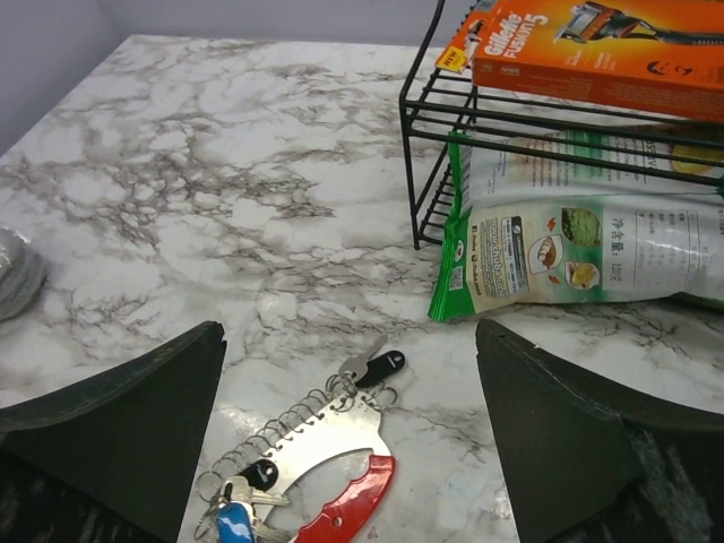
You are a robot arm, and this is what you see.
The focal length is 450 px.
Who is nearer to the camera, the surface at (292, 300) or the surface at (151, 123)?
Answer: the surface at (292, 300)
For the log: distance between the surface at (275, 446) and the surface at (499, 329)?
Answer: ~27.6 cm
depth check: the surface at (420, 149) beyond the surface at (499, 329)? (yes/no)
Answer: yes
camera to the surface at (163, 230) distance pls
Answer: ~51.4 cm
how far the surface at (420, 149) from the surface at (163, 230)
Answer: ~31.3 cm
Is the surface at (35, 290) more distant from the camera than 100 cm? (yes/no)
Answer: no
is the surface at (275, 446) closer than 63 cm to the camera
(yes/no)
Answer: yes
